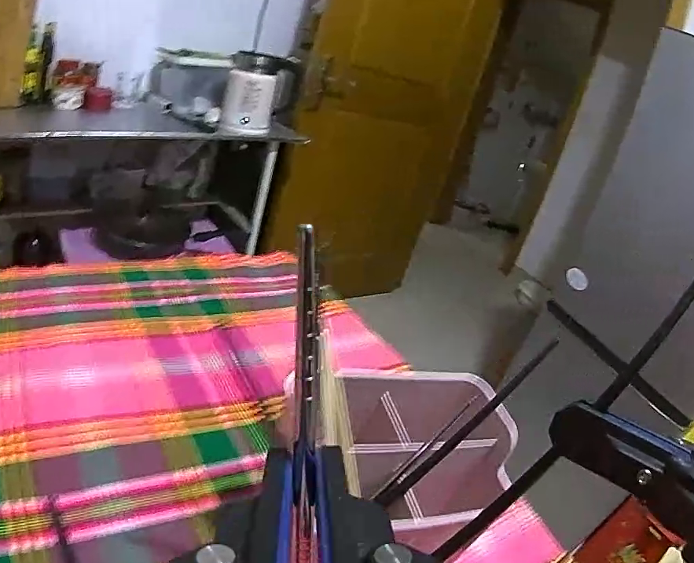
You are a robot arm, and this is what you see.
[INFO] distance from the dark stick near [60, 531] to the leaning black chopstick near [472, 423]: 0.29 m.
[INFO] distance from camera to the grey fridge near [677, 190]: 0.87 m.
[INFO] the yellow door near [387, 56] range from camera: 1.58 m.
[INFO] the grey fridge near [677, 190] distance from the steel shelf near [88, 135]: 1.36 m.
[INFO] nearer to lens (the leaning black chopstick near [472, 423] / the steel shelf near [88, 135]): The leaning black chopstick.
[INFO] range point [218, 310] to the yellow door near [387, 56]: 1.35 m.
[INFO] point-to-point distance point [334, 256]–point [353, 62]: 0.77 m.
